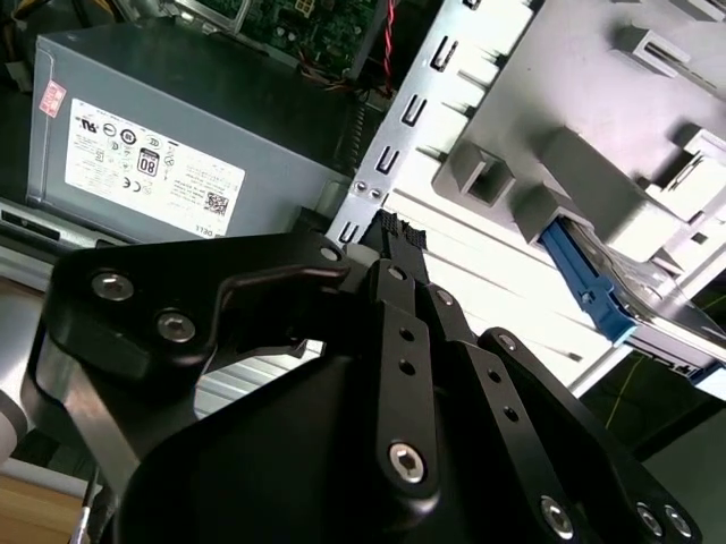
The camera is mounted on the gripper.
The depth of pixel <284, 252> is 10.5cm.
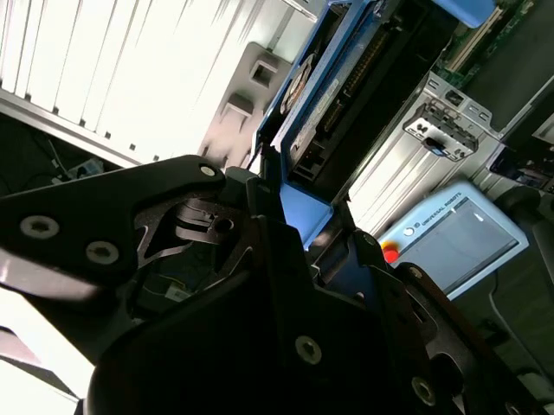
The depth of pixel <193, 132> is 53.2cm.
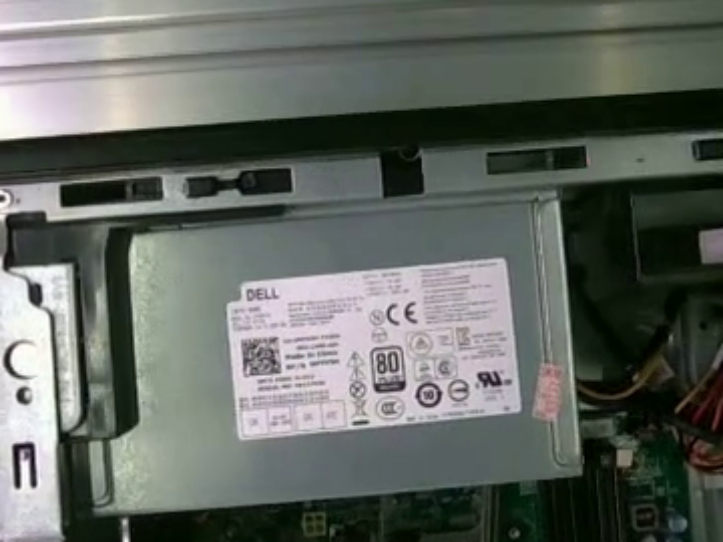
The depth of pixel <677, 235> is 22.7cm.
